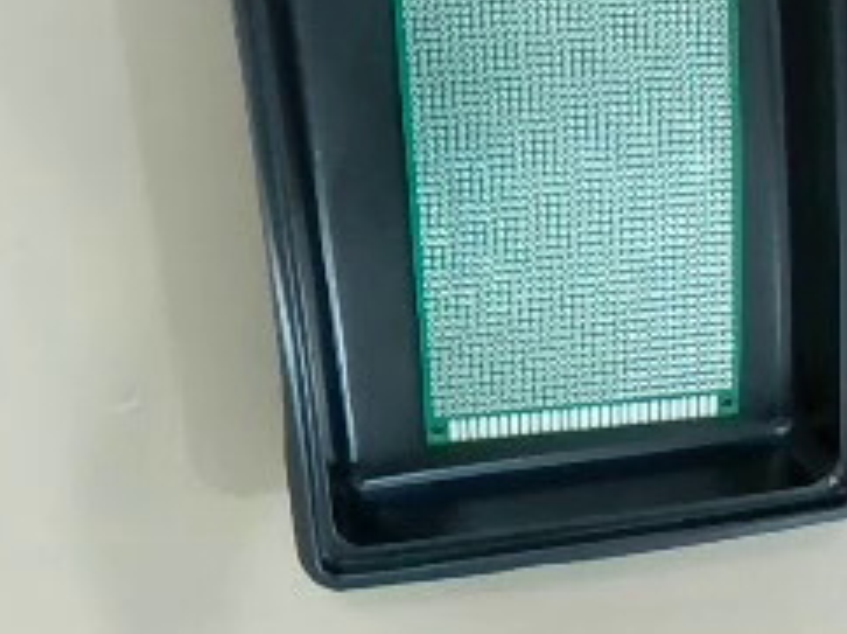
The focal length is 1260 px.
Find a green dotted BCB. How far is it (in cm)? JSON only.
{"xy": [572, 190], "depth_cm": 28.9}
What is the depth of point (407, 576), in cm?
28.9
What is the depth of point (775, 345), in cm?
29.9
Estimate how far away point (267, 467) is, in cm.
31.5
